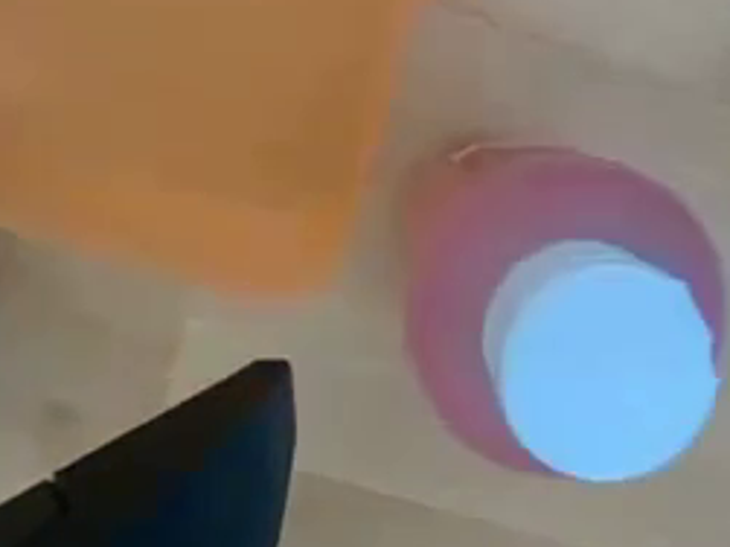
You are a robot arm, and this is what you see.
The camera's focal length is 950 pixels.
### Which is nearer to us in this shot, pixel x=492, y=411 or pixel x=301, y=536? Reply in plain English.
Of pixel x=301, y=536 and pixel x=492, y=411, the one nearer the lens is pixel x=492, y=411.

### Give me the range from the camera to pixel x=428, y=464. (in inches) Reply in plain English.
The distance from the camera to pixel x=428, y=464 is 11.2 inches.

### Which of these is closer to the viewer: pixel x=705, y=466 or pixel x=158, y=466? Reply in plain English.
In the depth comparison of pixel x=705, y=466 and pixel x=158, y=466, the closer one is pixel x=158, y=466.

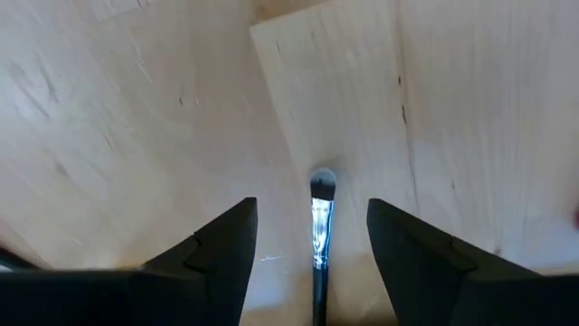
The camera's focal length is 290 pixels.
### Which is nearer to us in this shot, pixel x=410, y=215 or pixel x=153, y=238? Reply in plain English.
Of pixel x=153, y=238 and pixel x=410, y=215, the one nearer the lens is pixel x=410, y=215.

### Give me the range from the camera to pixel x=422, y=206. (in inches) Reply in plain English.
The distance from the camera to pixel x=422, y=206 is 5.1 inches.

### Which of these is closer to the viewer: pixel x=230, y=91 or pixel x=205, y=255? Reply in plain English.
In the depth comparison of pixel x=230, y=91 and pixel x=205, y=255, the closer one is pixel x=205, y=255.

